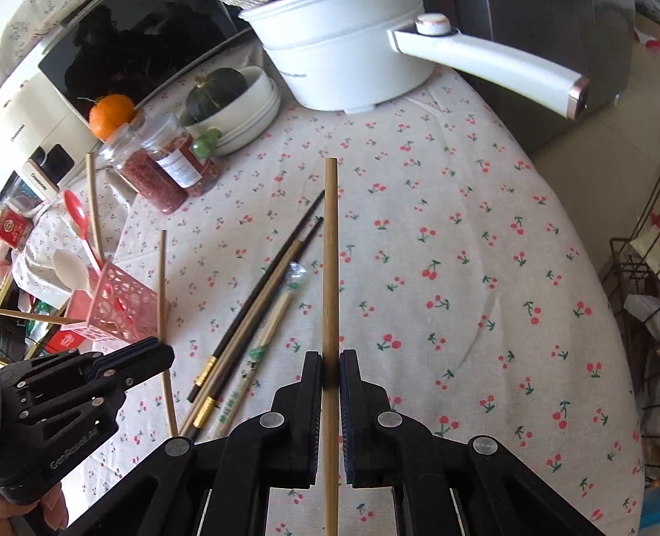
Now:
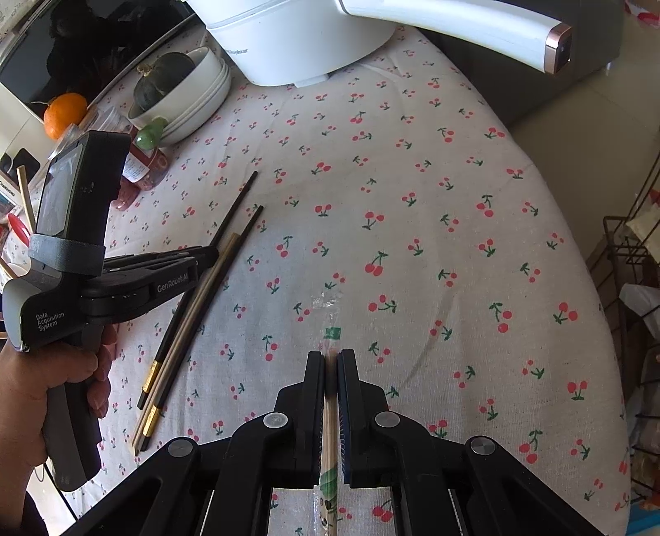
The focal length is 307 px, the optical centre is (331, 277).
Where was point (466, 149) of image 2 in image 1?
[500, 179]
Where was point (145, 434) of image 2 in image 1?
[196, 425]
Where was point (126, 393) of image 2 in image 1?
[173, 387]
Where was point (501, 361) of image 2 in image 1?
[534, 347]
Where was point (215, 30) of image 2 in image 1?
[274, 53]
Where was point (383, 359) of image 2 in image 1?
[440, 347]
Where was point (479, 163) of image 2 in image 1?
[511, 190]
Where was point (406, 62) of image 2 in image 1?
[445, 99]
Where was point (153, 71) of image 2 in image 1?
[208, 83]
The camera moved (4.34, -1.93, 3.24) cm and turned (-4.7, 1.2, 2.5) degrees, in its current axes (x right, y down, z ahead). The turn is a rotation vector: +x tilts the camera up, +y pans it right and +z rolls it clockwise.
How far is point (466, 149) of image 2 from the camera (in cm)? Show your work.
Same point in image 1: (500, 179)
Lens distortion: too large to triangulate
Estimated depth ≈ 20.9 cm
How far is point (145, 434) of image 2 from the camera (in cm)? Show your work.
Same point in image 1: (196, 425)
Lens distortion: too large to triangulate
Estimated depth ≈ 20.8 cm
